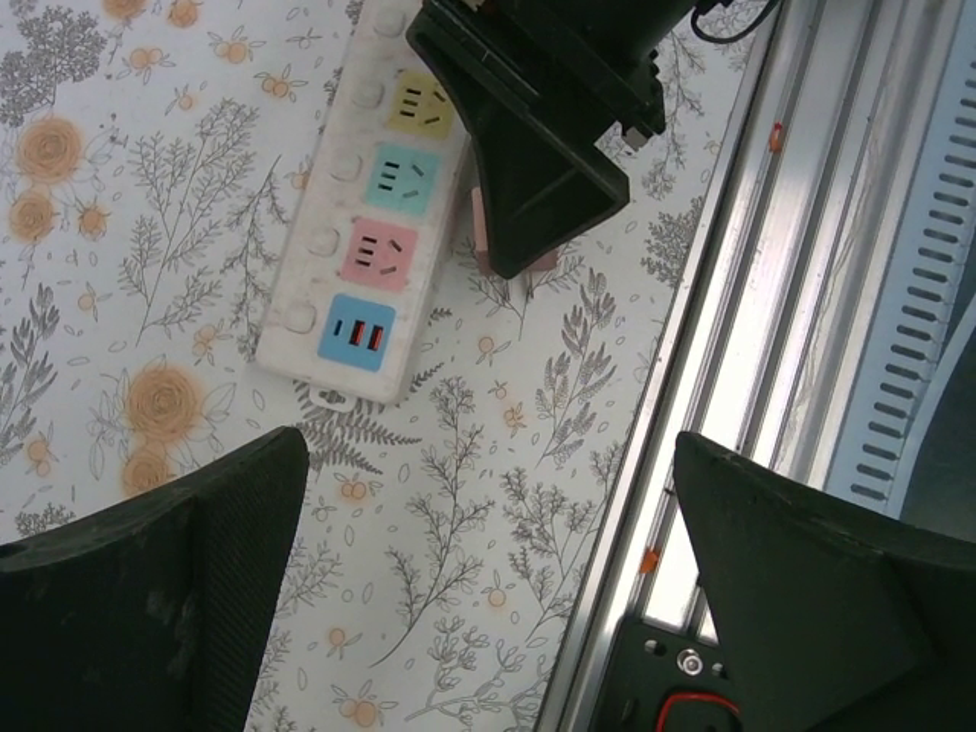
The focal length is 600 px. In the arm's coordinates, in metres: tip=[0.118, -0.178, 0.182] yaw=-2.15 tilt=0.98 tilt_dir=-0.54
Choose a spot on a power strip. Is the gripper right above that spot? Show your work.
Power strip: pixel (368, 214)
Spot straight below the gripper: (513, 436)
Error right in the image ≈ -0.073 m
Error up in the image ≈ 0.115 m
Image right, in the arm's axes = (cos(yaw), sin(yaw)) = (cos(-2.15), sin(-2.15)) = (-0.547, -0.837)
Image up, in the arm's axes = (-sin(yaw), cos(yaw)) = (0.837, -0.547)
Move = error right · image right + error up · image up = -0.073 · (-0.547, -0.837) + 0.115 · (0.837, -0.547) = (0.136, -0.002) m
Goal = tip + move = (0.118, -0.178) + (0.136, -0.002) = (0.254, -0.180) m
Distance to move = √(0.136² + (-0.002)²) = 0.136 m
Lined up (within 0.02 m)? 0.136 ≥ 0.02, so no
